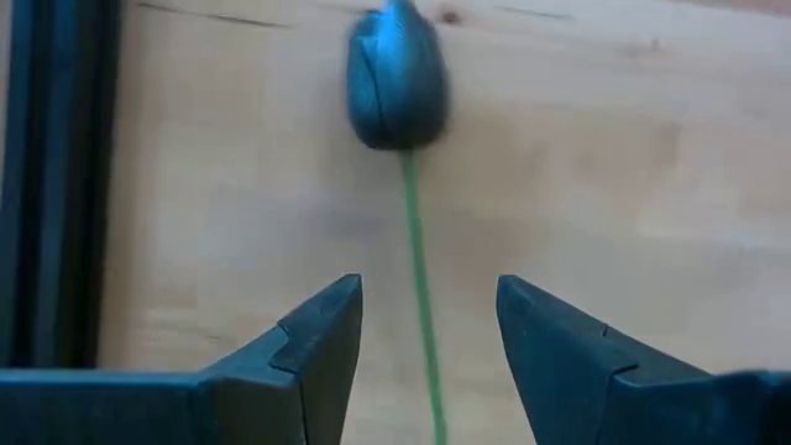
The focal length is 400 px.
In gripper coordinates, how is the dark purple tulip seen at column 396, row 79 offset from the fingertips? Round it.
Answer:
Left 1 centimetre / up 6 centimetres / forward 5 centimetres.
